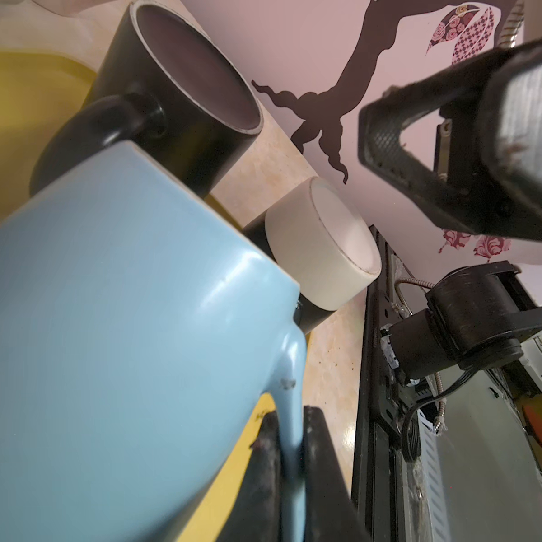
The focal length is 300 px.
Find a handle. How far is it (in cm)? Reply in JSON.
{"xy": [119, 117], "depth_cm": 12.1}
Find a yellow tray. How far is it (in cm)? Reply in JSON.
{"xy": [1, 98], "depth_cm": 17.1}
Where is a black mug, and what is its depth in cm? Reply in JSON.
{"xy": [170, 98], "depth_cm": 13.3}
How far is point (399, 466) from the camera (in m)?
0.275
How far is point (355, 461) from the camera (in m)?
0.250
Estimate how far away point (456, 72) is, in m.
0.100
